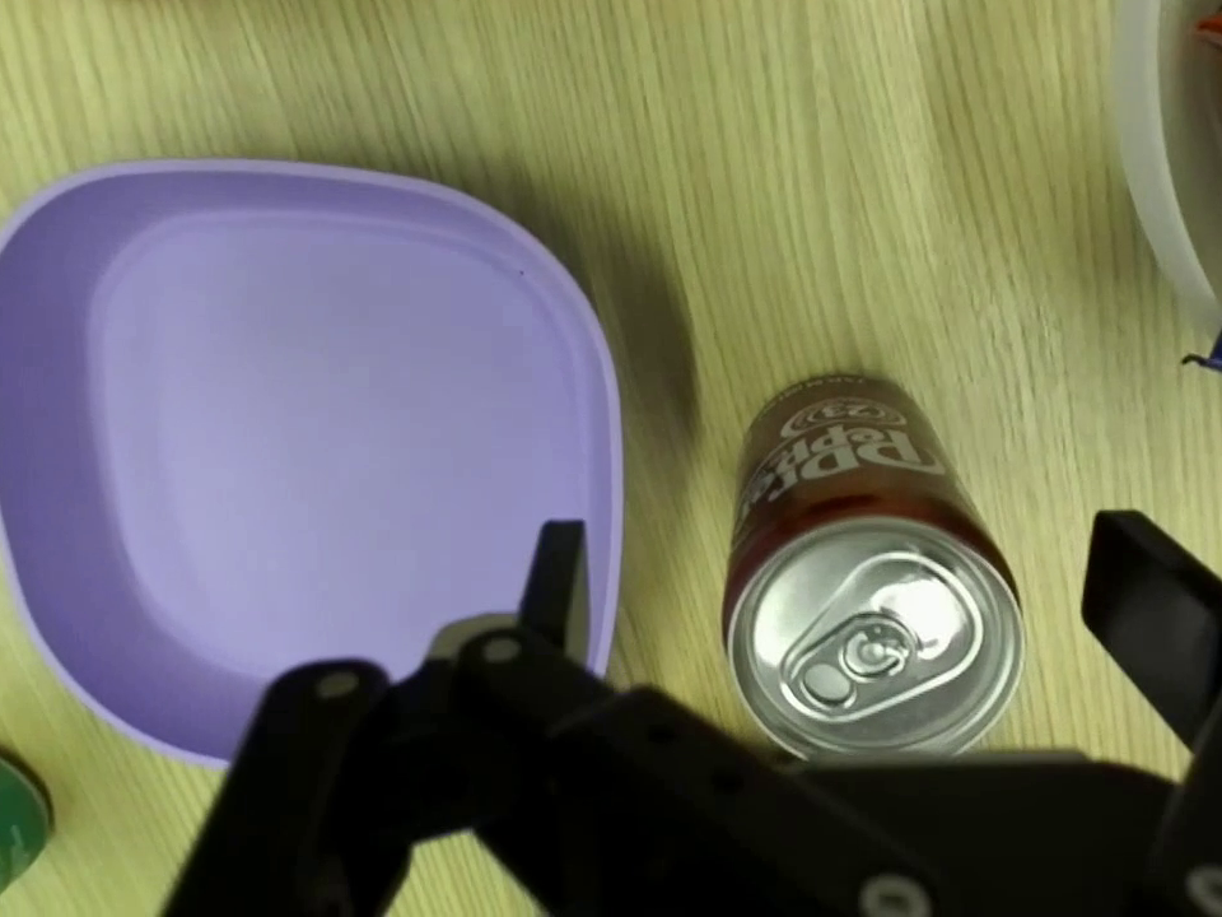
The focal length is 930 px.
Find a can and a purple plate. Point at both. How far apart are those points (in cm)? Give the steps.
Can: at (872, 613), depth ≈ 17.1 cm
Purple plate: at (294, 371), depth ≈ 27.8 cm
Offset across the image ≈ 15.8 cm
Depth offset = 27.8 - 17.1 = 10.7 cm
Straight-line distance = √(offset across the image² + depth offset²) = √(15.8² + 10.7²) = 19.1 cm
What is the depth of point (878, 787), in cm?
9.0
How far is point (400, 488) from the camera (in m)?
0.286
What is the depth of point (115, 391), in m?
0.285
